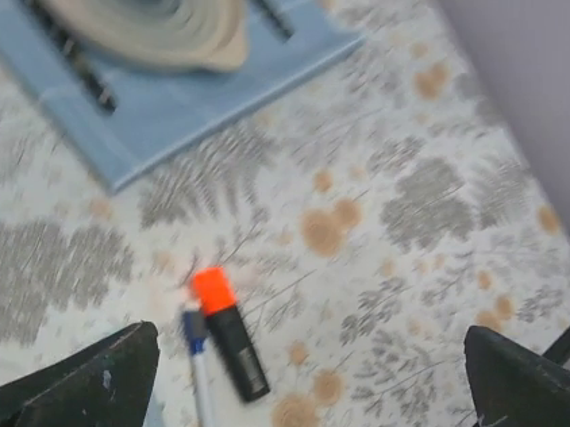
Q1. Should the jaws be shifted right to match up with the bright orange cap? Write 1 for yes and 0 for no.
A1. 0

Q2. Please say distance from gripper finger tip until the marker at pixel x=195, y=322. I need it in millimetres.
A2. The gap is 256 mm.

